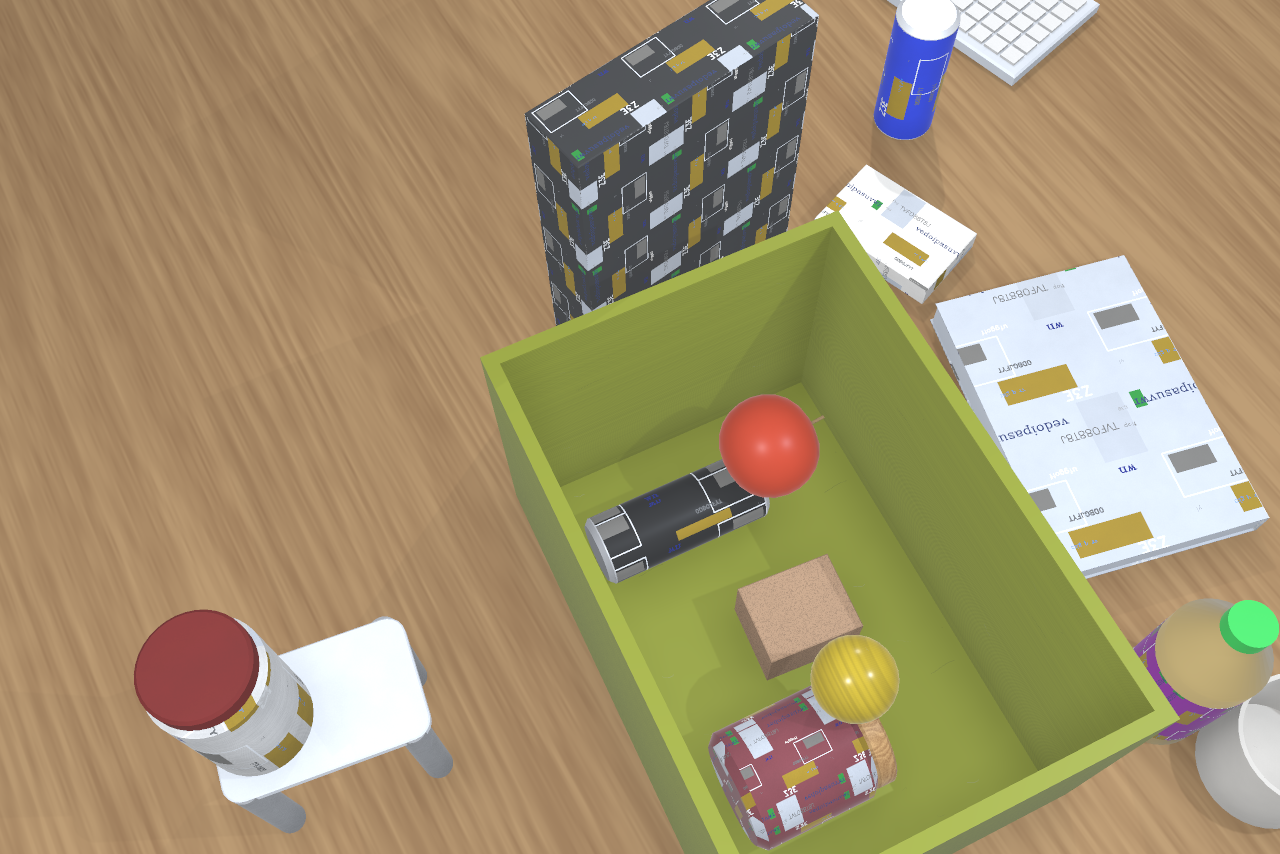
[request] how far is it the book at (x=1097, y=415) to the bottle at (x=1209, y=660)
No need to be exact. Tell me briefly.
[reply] Looks like 0.26 metres.
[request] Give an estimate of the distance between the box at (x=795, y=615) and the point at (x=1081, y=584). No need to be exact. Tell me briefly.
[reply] Close to 0.23 metres.
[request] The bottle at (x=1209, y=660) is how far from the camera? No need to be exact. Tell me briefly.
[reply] The depth is 0.78 metres.
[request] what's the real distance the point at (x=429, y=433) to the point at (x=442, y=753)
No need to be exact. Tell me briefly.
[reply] Roughly 0.27 metres.
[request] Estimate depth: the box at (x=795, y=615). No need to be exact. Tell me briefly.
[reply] Close to 0.89 metres.
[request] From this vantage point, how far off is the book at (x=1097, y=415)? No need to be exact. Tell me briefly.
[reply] Somewhere near 0.99 metres.
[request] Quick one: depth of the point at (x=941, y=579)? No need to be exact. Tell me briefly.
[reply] The camera is 0.92 metres from the point at (x=941, y=579).
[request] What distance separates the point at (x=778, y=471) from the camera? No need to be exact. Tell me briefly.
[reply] The camera is 0.88 metres from the point at (x=778, y=471).
